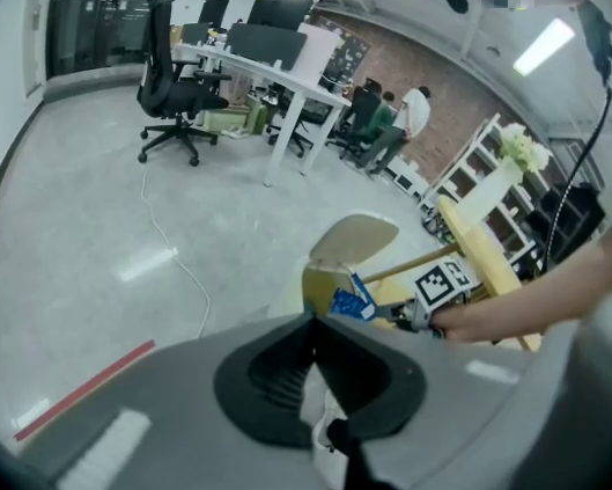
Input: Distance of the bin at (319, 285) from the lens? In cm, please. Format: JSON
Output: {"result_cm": 66}
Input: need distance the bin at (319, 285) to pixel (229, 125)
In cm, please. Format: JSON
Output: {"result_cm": 177}
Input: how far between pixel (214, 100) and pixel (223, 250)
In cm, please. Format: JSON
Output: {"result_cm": 101}
